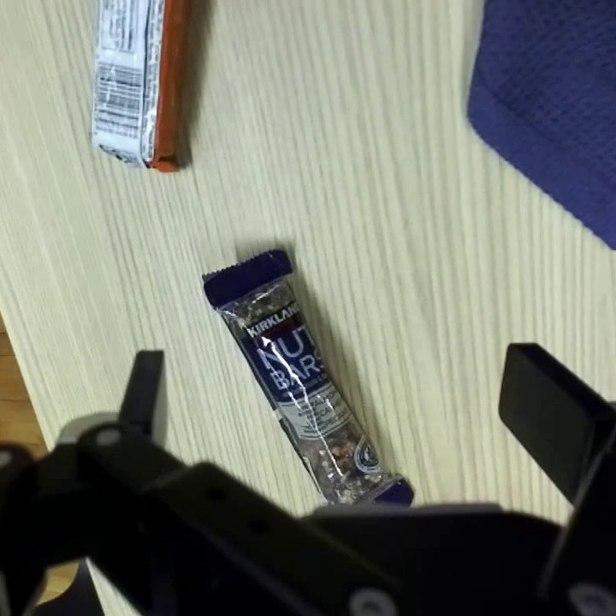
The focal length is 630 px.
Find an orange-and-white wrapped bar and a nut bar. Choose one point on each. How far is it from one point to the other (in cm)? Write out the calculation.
Orange-and-white wrapped bar: at (131, 85), depth ≈ 30.0 cm
Nut bar: at (306, 376), depth ≈ 31.5 cm
Offset in the image plane ≈ 16.5 cm
Depth offset = 31.5 - 30.0 = 1.5 cm
Straight-line distance = sqrt(offset in the image plane^2 + depth offset^2) = sqrt(16.5^2 + 1.5^2) = 16.6 cm
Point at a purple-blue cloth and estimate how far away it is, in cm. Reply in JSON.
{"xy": [614, 103], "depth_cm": 24.2}
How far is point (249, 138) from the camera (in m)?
0.31
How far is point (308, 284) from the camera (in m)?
0.32
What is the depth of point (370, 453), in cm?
32.7
